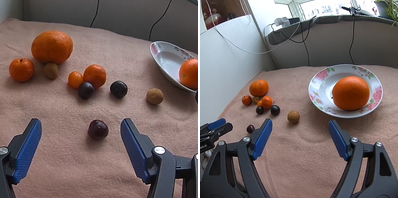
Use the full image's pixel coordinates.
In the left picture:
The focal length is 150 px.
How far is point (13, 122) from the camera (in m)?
0.171
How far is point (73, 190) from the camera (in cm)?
12.3
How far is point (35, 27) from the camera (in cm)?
35.7
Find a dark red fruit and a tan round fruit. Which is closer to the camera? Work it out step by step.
Dark red fruit: pixel (97, 129), depth ≈ 16.5 cm
Tan round fruit: pixel (154, 96), depth ≈ 21.8 cm
Comparison: 16.5 < 21.8
Closer: dark red fruit
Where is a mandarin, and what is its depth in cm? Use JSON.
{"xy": [21, 69], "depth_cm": 21.0}
